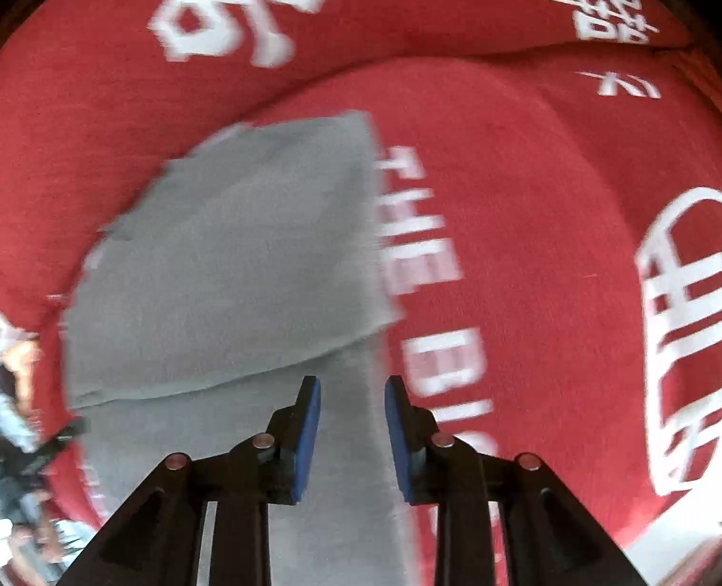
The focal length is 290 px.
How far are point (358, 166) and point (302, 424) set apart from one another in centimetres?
17.2

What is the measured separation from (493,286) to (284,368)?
0.127 m

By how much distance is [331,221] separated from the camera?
0.608 feet

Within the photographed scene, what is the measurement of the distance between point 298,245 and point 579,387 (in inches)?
7.61

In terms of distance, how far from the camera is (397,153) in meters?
0.195

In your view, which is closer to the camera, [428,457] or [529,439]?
[428,457]

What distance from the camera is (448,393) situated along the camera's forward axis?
143 mm

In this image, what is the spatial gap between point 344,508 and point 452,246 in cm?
16.1

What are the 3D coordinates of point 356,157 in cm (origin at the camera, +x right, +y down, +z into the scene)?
(-0.3, -9.8, 19.8)

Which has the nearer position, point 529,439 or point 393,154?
point 529,439

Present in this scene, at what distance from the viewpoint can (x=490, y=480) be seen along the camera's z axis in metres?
0.062

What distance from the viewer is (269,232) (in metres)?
0.190

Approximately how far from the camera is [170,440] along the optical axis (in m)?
0.151

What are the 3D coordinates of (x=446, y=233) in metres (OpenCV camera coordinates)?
(0.051, -0.036, 0.170)

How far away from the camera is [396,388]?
103mm

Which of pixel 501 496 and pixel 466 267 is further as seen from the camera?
pixel 466 267

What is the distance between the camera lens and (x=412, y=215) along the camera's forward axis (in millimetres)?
178

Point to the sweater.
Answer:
(239, 273)
